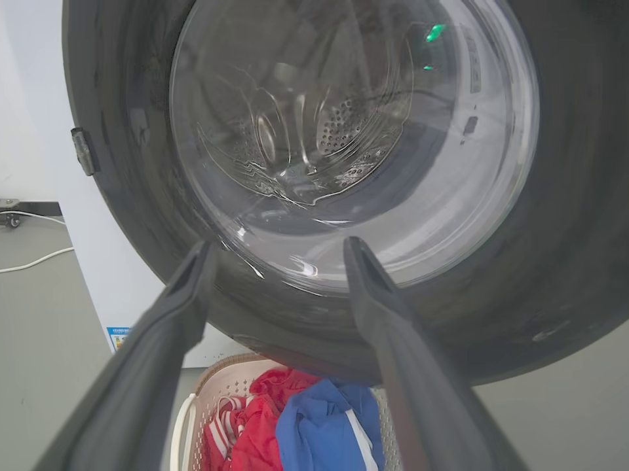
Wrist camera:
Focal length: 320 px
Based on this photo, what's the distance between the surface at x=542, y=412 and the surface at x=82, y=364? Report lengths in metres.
0.889 m

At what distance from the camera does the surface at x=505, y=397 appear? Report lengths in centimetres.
64.6 cm

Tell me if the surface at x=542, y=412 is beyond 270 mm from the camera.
yes

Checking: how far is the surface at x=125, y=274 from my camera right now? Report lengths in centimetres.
43.8 cm

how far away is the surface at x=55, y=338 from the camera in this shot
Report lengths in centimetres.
63.0 cm

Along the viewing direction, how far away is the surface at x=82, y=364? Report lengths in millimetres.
591 mm

